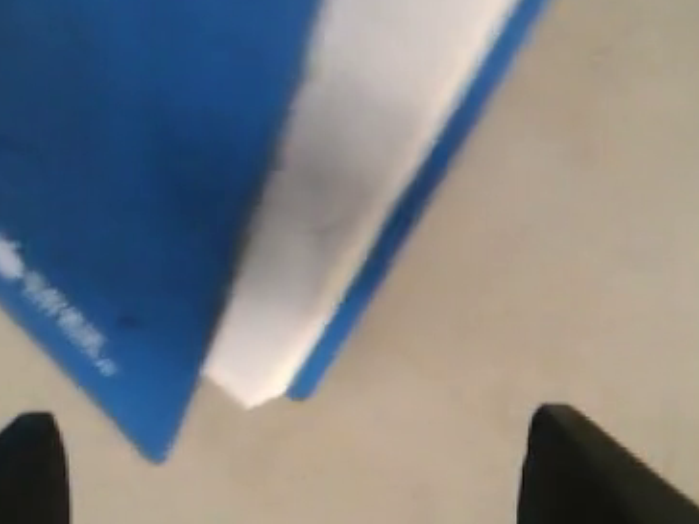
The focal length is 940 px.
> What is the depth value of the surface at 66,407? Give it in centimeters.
26.9 centimeters
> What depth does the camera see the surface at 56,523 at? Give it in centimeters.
11.3 centimeters
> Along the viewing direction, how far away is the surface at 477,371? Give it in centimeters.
19.9 centimeters
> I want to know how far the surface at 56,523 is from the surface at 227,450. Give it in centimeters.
12.1 centimeters
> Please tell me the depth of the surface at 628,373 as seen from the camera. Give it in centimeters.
18.1 centimeters
